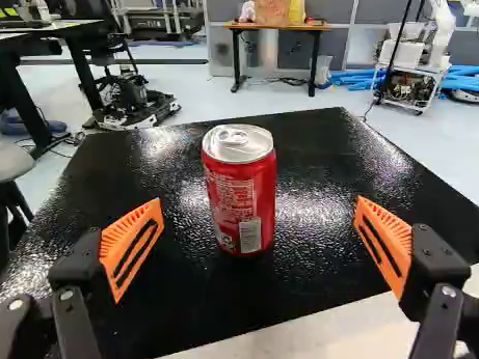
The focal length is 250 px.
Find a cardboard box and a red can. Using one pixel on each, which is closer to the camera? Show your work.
Cardboard box: pixel (271, 5), depth ≈ 220.0 cm
Red can: pixel (239, 193), depth ≈ 18.4 cm
Compare the depths: 18.4 < 220.0
Closer: red can
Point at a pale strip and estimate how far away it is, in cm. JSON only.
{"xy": [331, 343], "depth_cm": 16.2}
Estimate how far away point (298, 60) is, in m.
3.075
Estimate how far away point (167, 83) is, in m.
3.156
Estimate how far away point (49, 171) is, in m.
1.609
